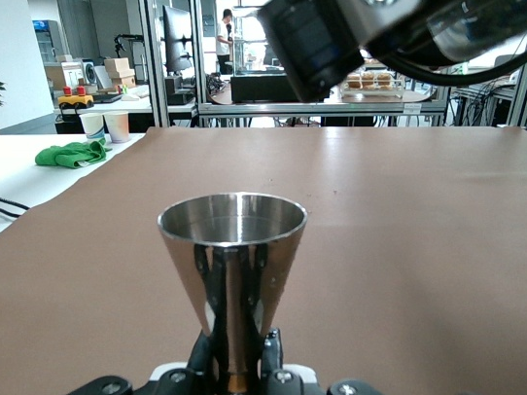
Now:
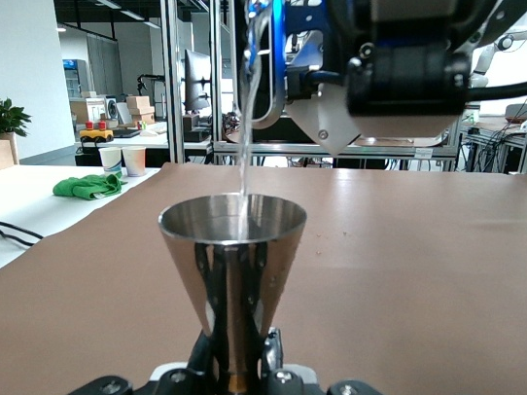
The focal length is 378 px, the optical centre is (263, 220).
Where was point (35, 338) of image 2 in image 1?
[30, 307]
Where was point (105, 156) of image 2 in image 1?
[87, 122]
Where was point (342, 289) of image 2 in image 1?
[334, 246]
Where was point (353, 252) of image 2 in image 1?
[343, 210]
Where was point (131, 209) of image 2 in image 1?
[118, 176]
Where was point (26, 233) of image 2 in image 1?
[11, 204]
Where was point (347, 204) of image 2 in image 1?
[336, 163]
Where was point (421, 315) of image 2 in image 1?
[411, 268]
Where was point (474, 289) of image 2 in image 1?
[463, 241]
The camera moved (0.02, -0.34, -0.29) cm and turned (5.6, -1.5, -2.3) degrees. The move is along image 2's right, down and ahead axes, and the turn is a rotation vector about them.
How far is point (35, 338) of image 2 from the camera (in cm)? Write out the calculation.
In image 1: (30, 307)
Lens distortion: small
Without the rotation = (30, 307) rotated by (-5.6, 1.5, 2.3) degrees = (33, 336)
Disparity in x = 33 - 35 = -2 px, too small to triangulate
Depth by eye ≈ 39.9 cm
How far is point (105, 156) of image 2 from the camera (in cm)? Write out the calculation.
In image 1: (87, 122)
Lens distortion: small
Without the rotation = (87, 122) rotated by (-5.6, 1.5, 2.3) degrees = (106, 155)
Disparity in x = 106 - 105 = 1 px, too small to triangulate
Depth by eye ≈ 117.0 cm
